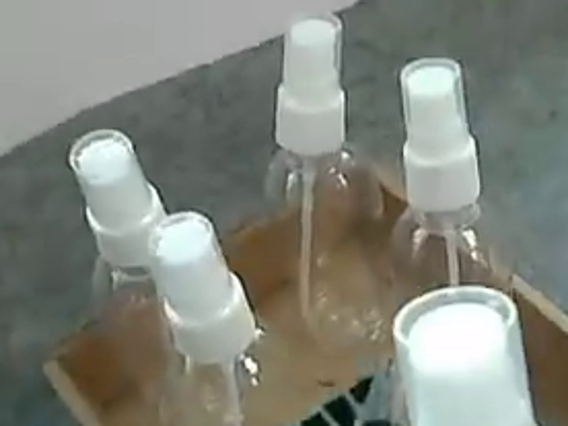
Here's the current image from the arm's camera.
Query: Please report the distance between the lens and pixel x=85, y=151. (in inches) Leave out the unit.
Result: 10.9
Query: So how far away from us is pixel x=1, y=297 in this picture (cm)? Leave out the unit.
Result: 43.7
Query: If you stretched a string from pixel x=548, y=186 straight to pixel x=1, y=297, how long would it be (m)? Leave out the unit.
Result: 0.254
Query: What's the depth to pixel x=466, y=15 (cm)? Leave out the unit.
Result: 52.4
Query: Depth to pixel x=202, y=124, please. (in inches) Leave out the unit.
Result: 19.4
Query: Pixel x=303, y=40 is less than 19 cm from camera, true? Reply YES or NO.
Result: NO
